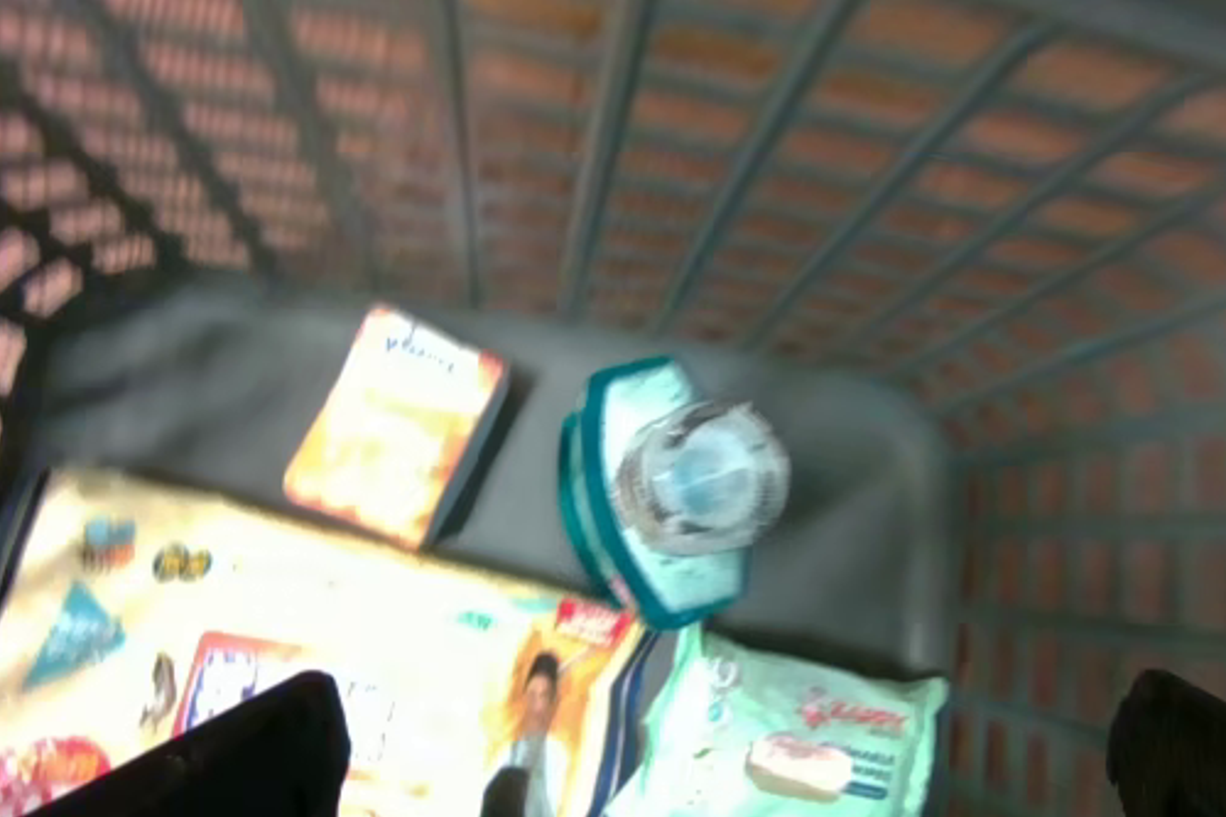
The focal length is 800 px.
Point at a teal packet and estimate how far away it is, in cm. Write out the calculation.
Position in the image: (793, 744)
Edge pixels: (646, 724), (928, 787)
Span in the image = √((928 − 646)² + (787 − 724)²) = 289 px
Actual span ≈ 11.8 cm
Distance = focal length × actual span / span in the image = 800 × 11.8 / 289 = 32.7 cm
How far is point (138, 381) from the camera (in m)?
0.290
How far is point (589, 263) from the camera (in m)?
0.263
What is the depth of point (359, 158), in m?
0.212
